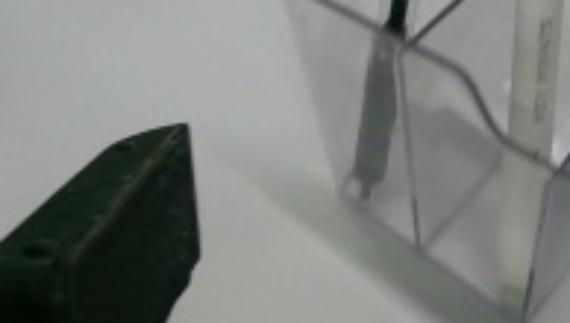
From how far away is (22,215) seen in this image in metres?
0.27

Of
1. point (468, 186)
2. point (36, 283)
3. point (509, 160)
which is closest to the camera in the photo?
point (36, 283)

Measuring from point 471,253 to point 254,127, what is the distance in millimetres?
114

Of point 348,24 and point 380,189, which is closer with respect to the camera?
point 348,24

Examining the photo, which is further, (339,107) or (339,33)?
(339,107)

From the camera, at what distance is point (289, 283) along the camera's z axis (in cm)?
22.3

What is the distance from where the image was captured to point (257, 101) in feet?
0.91

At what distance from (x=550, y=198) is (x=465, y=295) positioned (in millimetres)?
79

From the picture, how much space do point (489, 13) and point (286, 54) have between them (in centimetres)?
13.9

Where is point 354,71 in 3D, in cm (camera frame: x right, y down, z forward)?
(1.8, -2.3, 16.4)

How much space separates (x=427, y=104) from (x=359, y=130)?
0.04m

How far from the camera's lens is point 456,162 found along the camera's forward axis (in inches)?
6.06

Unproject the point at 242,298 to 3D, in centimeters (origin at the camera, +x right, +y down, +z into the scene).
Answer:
(-1.3, 4.6, 22.3)

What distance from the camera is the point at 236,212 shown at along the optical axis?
9.64 inches

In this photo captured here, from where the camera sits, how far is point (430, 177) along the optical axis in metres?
0.17

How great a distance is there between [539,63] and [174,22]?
20.6cm

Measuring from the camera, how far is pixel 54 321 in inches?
2.65

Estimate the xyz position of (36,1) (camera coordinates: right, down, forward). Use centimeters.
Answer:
(-12.9, -8.5, 35.6)

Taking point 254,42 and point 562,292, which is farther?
point 254,42

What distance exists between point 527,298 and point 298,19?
0.345 feet

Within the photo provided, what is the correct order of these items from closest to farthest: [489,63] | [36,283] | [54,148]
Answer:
[36,283] → [489,63] → [54,148]

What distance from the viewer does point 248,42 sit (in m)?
0.30

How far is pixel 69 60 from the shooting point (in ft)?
1.05
